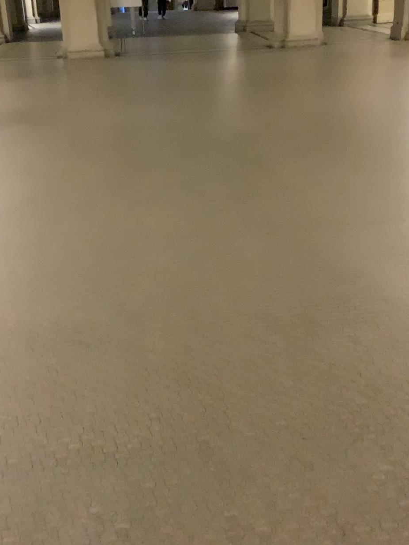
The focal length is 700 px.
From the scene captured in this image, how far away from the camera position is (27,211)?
15.5ft

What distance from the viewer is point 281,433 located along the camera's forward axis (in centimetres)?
245

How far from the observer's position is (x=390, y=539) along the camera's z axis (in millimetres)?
2004

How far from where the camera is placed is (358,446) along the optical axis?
2.37 meters

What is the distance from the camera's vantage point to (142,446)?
2415 mm

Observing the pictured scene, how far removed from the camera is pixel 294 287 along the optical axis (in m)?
3.51

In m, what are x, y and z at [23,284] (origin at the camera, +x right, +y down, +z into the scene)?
(-0.94, 0.06, 3.67)

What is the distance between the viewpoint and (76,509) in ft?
7.09

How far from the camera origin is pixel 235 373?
111 inches

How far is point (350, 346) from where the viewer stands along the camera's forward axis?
116 inches

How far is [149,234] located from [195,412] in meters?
1.85

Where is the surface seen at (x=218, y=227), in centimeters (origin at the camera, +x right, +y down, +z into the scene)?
(9, -27, 431)

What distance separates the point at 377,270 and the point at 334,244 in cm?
41

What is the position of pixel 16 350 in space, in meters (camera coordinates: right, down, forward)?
(-0.80, 0.33, 3.04)
